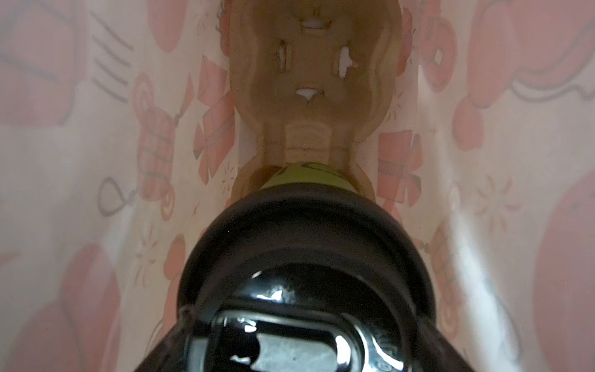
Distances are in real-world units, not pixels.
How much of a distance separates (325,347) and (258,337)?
0.063ft

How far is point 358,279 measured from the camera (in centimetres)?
8.1

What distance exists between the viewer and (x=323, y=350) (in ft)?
0.279

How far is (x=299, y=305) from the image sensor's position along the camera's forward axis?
0.084m

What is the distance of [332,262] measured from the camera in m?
0.079

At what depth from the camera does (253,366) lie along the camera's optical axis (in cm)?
8.7

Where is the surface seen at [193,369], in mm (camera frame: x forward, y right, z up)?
(86, -29, -48)

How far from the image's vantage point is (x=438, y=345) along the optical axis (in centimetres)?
7.7

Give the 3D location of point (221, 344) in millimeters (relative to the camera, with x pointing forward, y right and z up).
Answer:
(86, -22, -42)

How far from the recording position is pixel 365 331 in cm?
8.4

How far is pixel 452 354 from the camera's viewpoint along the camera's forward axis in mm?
74

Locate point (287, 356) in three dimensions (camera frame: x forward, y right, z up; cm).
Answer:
(8.6, -0.3, -4.5)

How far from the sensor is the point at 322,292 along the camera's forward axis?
83mm
